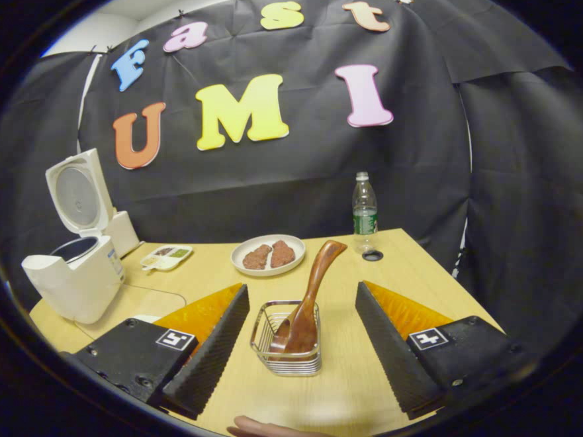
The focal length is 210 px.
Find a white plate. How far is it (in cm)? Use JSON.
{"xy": [268, 240], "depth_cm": 65.1}
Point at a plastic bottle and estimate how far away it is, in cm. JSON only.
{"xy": [365, 206], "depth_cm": 52.1}
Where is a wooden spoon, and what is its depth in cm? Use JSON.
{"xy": [294, 339], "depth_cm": 19.8}
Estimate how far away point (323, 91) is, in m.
0.685
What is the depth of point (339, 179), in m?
0.754
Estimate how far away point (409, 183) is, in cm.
75.9
